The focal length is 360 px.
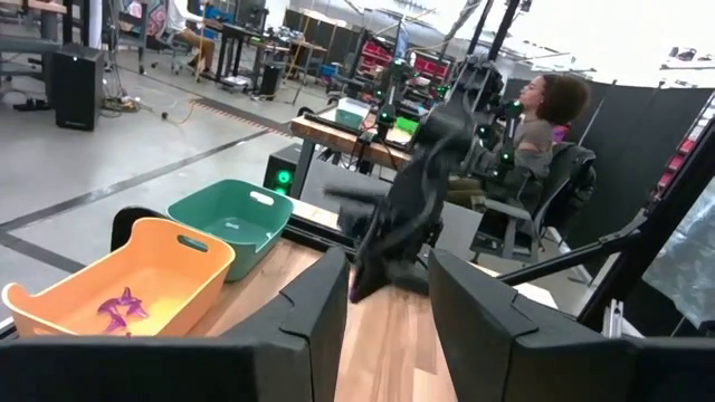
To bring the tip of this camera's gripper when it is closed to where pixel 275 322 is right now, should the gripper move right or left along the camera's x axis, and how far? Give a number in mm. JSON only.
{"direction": "left", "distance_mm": 25}

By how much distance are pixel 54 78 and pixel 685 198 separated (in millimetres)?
3615

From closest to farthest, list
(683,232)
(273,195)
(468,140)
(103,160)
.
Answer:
(468,140)
(273,195)
(683,232)
(103,160)

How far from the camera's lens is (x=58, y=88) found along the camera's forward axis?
270.3 centimetres

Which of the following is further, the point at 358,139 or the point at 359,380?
the point at 358,139

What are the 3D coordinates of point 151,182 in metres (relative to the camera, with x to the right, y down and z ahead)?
(-1.420, -0.146, 2.447)

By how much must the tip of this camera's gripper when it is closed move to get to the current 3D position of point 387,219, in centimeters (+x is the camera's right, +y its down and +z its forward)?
(2.1, -0.1, 30.8)

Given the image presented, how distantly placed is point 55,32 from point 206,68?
2524 mm

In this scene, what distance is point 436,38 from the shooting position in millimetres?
4702

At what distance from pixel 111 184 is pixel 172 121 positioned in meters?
1.648

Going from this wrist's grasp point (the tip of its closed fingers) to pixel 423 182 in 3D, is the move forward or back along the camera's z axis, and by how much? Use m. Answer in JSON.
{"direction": "forward", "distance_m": 0.279}

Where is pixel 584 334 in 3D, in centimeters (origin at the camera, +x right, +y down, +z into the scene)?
(3.8, 2.2, 6.0)

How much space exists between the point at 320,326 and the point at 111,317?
0.457 metres

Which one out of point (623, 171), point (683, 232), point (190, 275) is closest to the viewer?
point (190, 275)

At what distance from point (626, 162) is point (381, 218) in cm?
349.5

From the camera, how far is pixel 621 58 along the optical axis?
3992mm

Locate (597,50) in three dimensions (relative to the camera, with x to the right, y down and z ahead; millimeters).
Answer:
(2707, -1749, 4080)

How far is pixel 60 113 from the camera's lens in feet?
9.094

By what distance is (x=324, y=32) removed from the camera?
5094 mm

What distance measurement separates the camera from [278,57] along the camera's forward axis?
5561 millimetres

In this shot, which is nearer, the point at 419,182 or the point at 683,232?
the point at 419,182

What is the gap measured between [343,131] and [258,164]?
179.7 centimetres

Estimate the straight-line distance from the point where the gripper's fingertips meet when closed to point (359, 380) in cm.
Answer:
39.2

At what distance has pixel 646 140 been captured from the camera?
2921 millimetres

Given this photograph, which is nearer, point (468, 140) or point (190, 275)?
point (468, 140)

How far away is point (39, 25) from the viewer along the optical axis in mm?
3002

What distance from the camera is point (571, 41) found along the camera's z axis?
4.158 m
